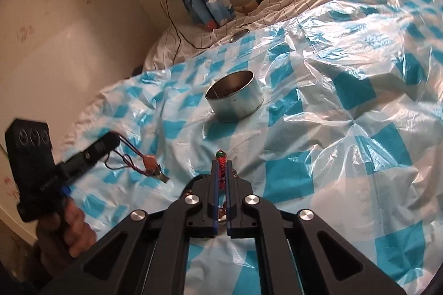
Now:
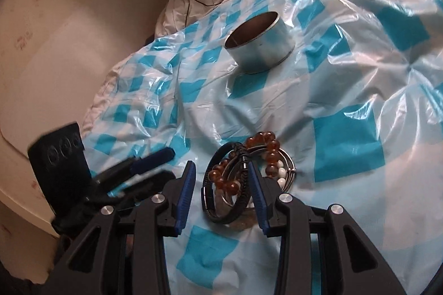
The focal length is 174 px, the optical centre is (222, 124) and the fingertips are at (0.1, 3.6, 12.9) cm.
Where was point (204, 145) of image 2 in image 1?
[180, 175]
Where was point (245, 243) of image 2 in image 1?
[209, 248]
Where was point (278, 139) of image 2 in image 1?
[238, 174]
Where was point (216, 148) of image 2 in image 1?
[190, 178]
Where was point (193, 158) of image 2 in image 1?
[170, 185]
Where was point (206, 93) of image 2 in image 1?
[185, 133]
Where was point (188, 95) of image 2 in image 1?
[170, 132]
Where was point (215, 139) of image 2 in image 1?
[189, 171]
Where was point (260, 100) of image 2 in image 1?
[228, 145]
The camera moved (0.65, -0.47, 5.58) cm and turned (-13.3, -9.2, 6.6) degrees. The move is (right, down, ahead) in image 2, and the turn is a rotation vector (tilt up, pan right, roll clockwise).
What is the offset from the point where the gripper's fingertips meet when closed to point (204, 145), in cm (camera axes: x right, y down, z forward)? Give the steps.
In image 1: (180, 175)
Lens distortion: too large to triangulate
Estimated depth ≈ 22.2 cm
Right of the camera ≈ -2.2 cm
Down from the camera ≈ 2.8 cm
Offset = (right, down, depth) - fingertips = (-2.2, 2.8, 22.2) - (0.1, 3.6, 12.9) = (-2.3, -0.8, 9.3) cm
Between the fingers? no
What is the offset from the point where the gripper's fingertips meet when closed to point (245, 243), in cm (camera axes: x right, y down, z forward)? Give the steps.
In image 1: (209, 248)
Lens distortion: too large to triangulate
Estimated depth ≈ 11.4 cm
Right of the camera ≈ 1.9 cm
Down from the camera ≈ 9.5 cm
Offset = (right, down, depth) - fingertips = (1.9, 9.5, 11.4) - (0.1, 3.6, 12.9) = (1.8, 5.9, -1.5) cm
Between the fingers? no
